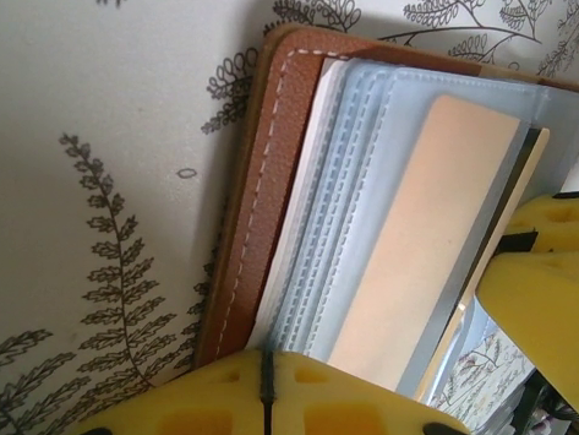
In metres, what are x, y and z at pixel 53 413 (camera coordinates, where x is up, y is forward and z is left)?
(-0.029, 0.069, 0.035)

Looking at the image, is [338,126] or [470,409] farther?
[470,409]

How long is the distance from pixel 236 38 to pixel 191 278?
0.124 ft

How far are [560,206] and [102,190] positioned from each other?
0.14 m

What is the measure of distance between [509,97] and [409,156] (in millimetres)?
39

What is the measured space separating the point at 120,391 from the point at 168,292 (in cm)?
1.9

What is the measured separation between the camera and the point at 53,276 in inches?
2.35

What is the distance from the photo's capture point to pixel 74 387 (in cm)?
7.0

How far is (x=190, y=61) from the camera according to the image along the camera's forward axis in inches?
2.38

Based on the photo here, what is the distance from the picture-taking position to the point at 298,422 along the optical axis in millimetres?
67

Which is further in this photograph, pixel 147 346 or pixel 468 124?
pixel 468 124

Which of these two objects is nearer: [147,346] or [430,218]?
[147,346]

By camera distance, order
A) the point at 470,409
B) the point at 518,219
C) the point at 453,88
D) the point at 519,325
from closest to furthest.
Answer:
the point at 453,88, the point at 519,325, the point at 518,219, the point at 470,409

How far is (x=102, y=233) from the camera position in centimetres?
6.2

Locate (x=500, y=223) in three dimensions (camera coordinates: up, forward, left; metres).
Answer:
(-0.002, 0.134, -0.058)

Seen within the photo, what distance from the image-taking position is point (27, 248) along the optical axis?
0.06m

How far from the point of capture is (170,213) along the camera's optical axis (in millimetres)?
69

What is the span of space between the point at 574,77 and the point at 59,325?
6.91 inches

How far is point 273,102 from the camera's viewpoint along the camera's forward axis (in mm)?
69

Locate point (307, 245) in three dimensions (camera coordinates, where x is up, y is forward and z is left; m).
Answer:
(-0.005, 0.087, -0.003)

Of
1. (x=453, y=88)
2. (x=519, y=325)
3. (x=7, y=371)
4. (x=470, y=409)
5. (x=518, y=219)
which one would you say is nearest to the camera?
(x=7, y=371)

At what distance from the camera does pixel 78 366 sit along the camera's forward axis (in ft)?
0.23
